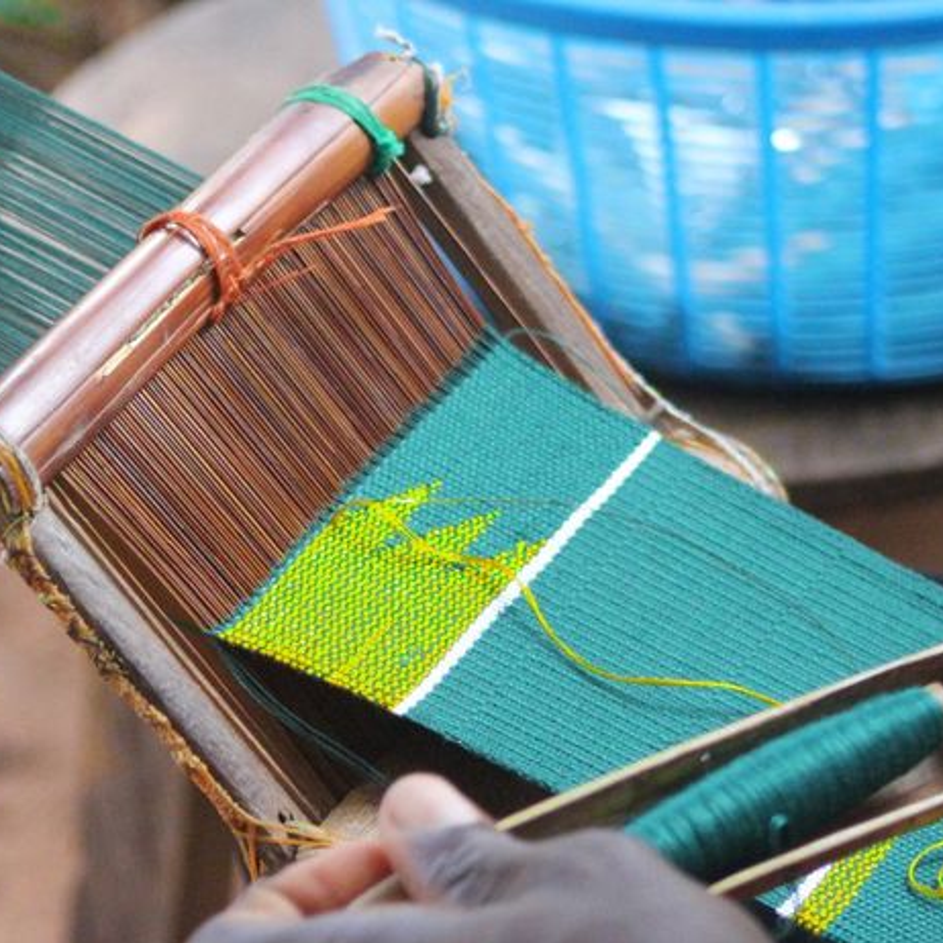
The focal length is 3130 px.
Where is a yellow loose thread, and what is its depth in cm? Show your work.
Position in the image: (548, 623)
Opposite edges: (360, 501), (776, 705)
Apparent size = √((776 - 360)² + (705 - 501)²) = 463 px
Actual size ≈ 15.1 cm
Distance from the camera = focal length × actual size / apparent size = 3130 × 15.1 / 463 = 102.1 cm
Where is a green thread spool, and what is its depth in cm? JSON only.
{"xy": [795, 782], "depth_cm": 82.2}
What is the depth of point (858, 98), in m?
1.10
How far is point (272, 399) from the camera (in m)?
1.03
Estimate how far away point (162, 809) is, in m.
1.32
